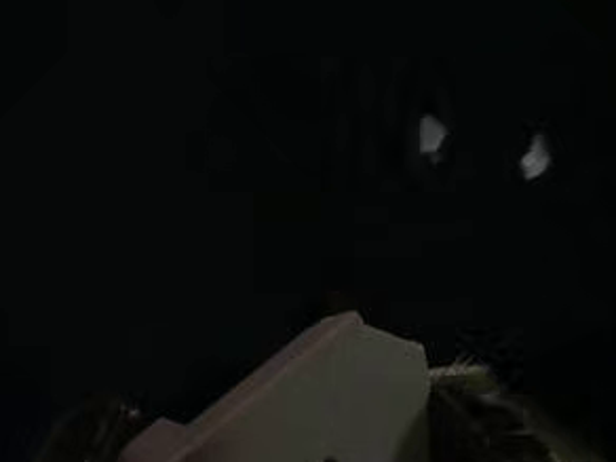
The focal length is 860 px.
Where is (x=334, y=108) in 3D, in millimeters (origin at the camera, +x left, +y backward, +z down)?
(-19, -686, -94)

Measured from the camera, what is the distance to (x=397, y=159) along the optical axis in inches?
27.12

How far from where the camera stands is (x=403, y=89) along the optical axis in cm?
69.3

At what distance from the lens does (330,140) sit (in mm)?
684

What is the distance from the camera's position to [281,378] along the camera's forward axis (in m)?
0.10

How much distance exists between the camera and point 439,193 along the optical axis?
692 millimetres

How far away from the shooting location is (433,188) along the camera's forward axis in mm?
692

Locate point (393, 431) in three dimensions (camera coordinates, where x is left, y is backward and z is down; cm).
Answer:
(-1.0, -10.3, 2.4)

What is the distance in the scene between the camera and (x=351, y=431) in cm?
10.1

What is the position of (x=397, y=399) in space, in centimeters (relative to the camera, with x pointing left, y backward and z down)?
(-1.1, -10.5, 2.0)

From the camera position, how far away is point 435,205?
2.269 ft

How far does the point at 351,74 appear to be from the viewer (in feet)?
2.26
